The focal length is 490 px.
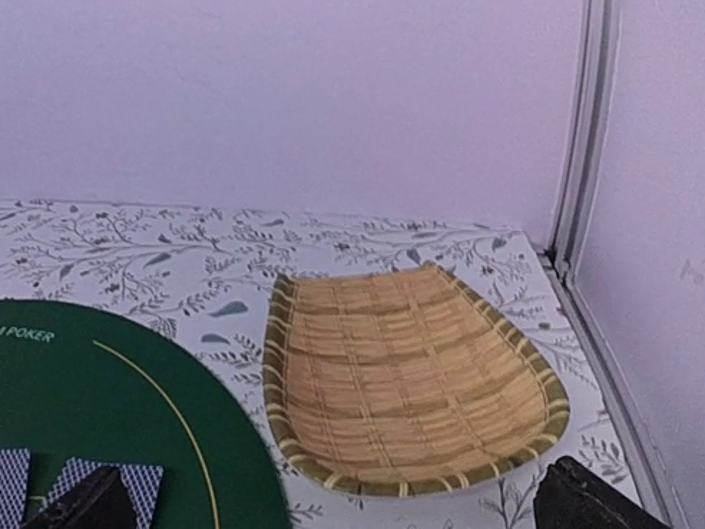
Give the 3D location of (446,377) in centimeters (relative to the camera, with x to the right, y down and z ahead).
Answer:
(6.0, 7.2, 30.2)

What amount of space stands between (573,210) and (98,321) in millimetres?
481

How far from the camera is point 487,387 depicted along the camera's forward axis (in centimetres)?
28.5

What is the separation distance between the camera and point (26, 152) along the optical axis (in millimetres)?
544

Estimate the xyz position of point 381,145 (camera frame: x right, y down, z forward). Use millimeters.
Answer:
(32, -126, 508)

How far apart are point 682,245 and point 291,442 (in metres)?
0.30

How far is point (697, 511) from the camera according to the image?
233 mm

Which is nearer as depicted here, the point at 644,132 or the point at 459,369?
the point at 459,369

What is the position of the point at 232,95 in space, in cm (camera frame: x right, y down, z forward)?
(-12.8, -18.2, 49.3)

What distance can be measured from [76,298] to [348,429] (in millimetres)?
271

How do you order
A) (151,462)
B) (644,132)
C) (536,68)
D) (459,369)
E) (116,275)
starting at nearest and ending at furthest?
1. (151,462)
2. (459,369)
3. (644,132)
4. (116,275)
5. (536,68)

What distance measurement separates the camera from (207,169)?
53.7cm

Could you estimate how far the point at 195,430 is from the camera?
26.2 centimetres

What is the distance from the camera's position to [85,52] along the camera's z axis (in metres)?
0.48

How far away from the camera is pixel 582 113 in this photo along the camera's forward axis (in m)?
0.45

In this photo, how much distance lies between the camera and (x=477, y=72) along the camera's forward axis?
1.513 feet

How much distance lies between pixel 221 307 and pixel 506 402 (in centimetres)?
22.9

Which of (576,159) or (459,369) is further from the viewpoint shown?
(576,159)

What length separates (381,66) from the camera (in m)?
0.47

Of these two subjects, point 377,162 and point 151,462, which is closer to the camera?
point 151,462

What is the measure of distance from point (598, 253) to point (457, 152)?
0.18 metres

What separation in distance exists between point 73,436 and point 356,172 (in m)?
0.38

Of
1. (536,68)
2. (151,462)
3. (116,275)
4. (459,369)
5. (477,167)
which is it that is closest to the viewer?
(151,462)
